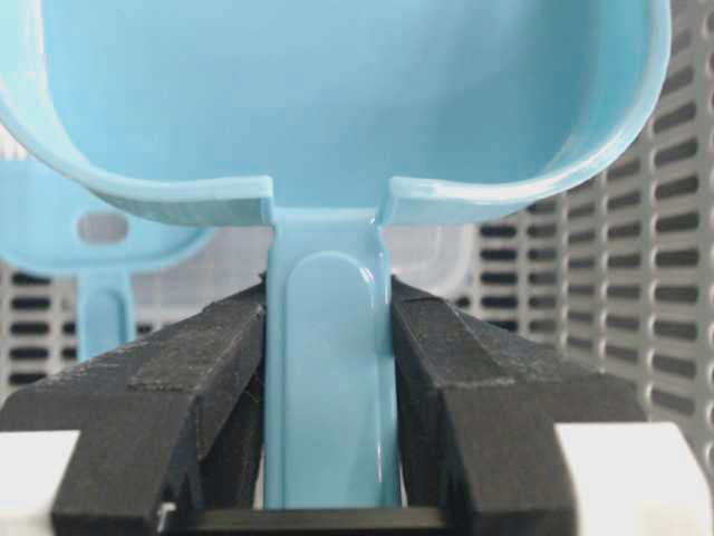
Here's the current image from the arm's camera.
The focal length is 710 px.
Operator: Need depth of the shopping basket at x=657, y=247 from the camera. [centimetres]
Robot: 33.5 centimetres.
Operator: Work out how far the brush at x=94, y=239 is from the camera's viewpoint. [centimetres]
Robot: 34.1 centimetres.
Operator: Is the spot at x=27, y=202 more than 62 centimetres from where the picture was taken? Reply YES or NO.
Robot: NO.
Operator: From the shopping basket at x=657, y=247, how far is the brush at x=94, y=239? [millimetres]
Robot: 269 millimetres.
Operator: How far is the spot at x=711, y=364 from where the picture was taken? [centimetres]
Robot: 29.7 centimetres.
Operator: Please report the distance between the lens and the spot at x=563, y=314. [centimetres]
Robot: 39.3 centimetres.
